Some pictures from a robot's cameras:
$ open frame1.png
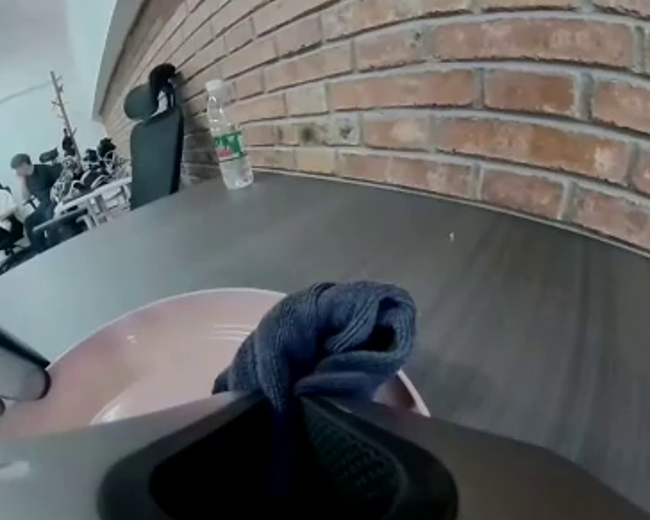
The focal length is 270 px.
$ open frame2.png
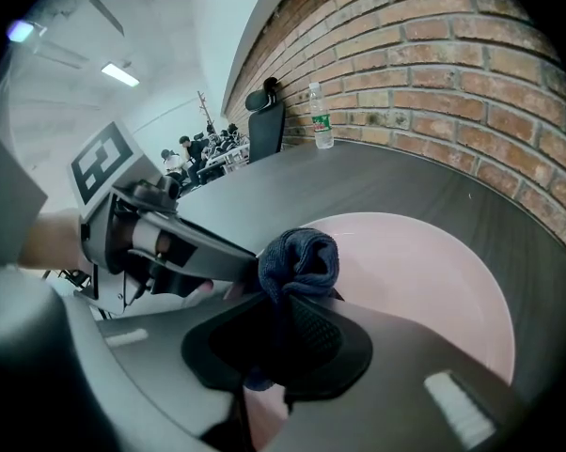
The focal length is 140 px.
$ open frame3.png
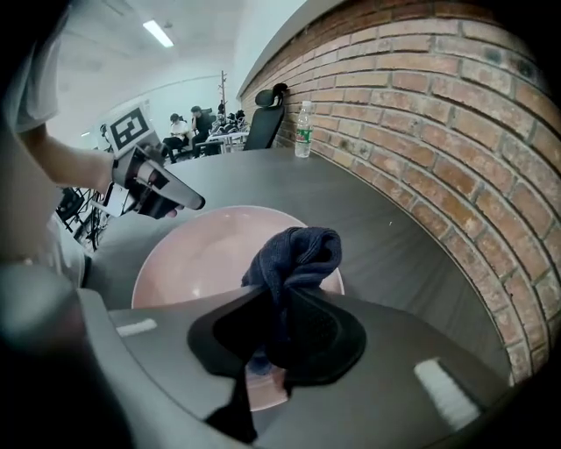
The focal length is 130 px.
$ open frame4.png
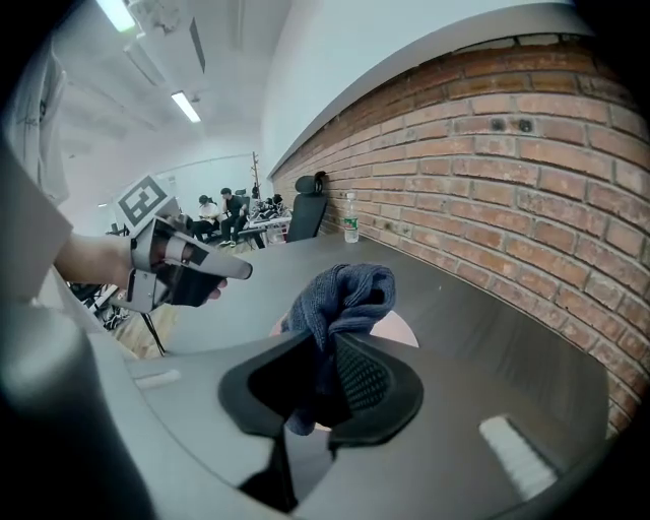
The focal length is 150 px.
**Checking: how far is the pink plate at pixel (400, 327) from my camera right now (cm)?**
24.9

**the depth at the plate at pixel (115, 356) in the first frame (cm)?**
16.0

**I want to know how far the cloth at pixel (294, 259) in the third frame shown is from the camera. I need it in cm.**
10.4

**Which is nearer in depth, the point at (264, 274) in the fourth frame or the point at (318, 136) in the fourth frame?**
point at (264, 274) in the fourth frame

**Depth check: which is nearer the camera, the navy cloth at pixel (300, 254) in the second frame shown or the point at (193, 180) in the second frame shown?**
navy cloth at pixel (300, 254) in the second frame shown

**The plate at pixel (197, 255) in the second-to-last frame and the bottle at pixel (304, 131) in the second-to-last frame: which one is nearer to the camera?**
plate

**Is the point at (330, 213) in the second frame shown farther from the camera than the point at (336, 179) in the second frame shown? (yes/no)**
no

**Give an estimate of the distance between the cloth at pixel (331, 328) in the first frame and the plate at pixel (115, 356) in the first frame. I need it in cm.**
17.3

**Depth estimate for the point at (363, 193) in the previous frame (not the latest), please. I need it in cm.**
34.3

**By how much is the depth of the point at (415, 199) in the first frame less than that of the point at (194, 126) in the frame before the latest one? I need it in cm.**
220.0

